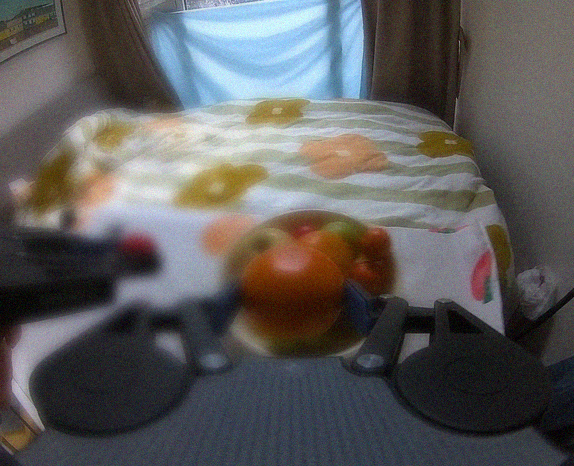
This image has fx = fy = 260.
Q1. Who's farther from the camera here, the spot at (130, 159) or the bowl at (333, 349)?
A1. spot at (130, 159)

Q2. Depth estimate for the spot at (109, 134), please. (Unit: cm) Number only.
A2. 111.8

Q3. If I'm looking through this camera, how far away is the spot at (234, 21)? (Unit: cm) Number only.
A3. 120.0

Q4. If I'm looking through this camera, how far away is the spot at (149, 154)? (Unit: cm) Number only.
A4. 100.5

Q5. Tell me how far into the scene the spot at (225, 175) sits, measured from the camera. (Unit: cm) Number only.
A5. 81.3

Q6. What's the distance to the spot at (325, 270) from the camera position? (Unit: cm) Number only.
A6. 12.4

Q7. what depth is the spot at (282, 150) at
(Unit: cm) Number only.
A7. 87.9

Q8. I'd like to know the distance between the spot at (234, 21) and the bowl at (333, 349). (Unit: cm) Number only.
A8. 163.2

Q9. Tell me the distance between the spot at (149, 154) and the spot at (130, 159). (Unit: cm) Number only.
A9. 10.7

